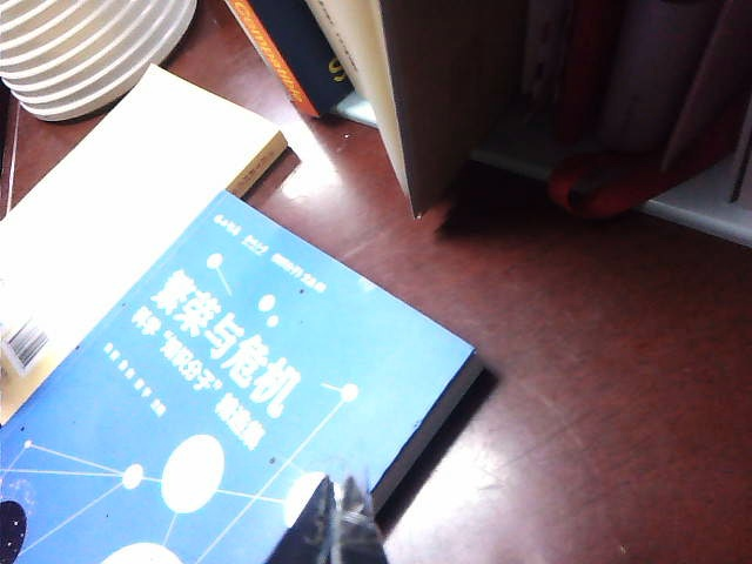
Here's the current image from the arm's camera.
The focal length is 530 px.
the blue book at (254, 370) from gripper fingertips (m):
0.13
